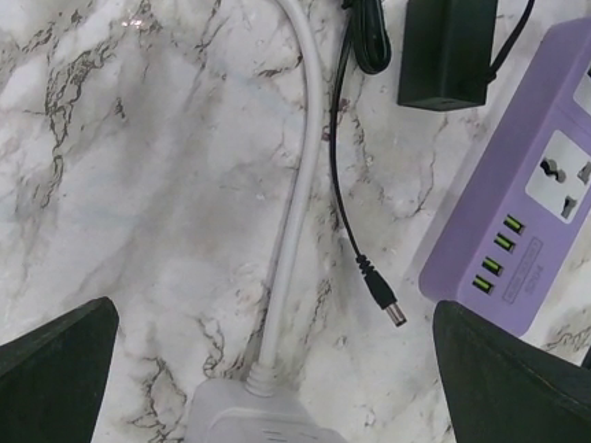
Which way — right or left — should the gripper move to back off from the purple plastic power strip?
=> left
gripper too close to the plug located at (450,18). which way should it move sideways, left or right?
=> left
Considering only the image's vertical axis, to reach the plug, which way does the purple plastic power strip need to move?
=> up
